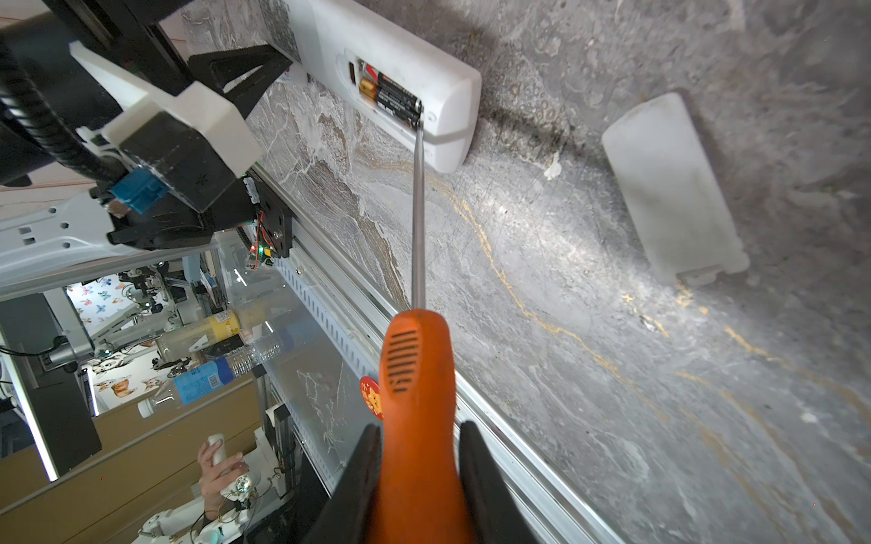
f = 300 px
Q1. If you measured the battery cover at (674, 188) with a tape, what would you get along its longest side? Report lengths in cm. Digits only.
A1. 6.2

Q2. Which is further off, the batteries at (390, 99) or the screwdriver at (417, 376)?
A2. batteries

